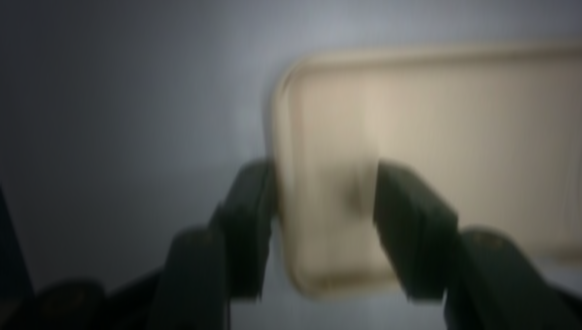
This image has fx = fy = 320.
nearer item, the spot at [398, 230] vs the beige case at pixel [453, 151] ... The spot at [398, 230].
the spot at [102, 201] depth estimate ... 4 in.
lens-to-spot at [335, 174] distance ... 4 in.
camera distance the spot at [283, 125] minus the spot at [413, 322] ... -1 in.
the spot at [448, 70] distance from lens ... 4 in.
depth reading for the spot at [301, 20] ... 4 in.
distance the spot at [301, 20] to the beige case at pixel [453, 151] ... 3 in.
